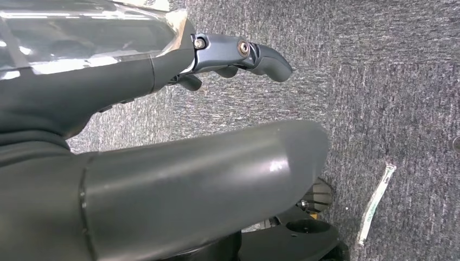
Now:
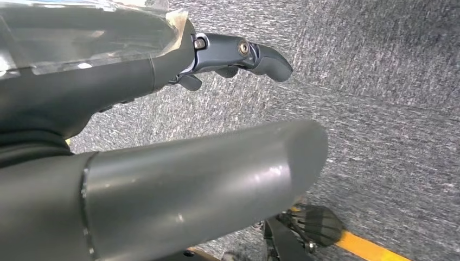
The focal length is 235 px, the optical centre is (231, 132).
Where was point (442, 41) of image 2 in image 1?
out of view
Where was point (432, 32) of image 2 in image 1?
out of view
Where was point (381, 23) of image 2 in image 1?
out of view
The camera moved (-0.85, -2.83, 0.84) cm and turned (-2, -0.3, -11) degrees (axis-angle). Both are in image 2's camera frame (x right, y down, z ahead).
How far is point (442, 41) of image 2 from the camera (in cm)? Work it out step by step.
Same point in image 1: out of view, so can't triangulate
Depth ~ 23.3 cm
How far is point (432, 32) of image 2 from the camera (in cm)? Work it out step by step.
Same point in image 1: out of view, so can't triangulate
Depth ~ 23.7 cm
